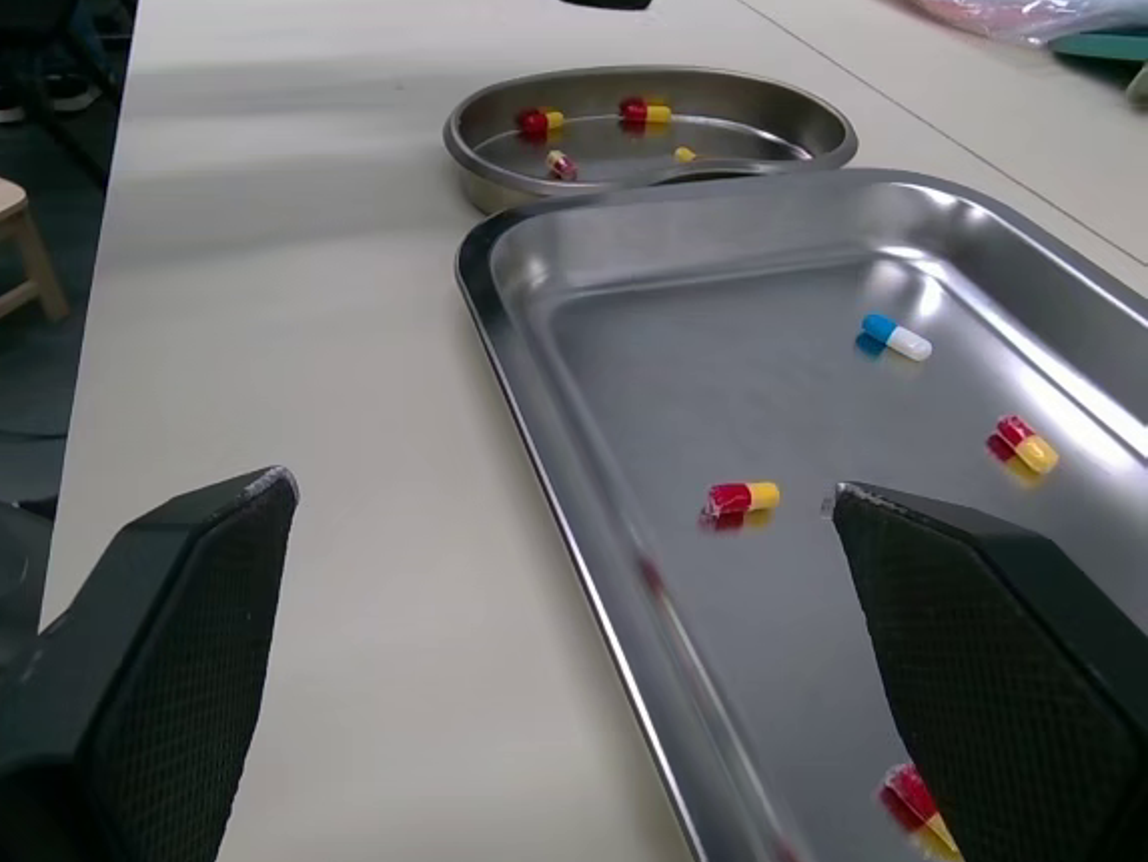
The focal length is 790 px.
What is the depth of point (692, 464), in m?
0.225
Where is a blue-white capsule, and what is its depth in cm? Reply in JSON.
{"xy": [878, 327], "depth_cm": 26.6}
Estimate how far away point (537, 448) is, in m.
0.194
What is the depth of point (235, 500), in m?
0.083
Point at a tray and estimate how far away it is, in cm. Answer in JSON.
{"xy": [750, 127], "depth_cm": 38.5}
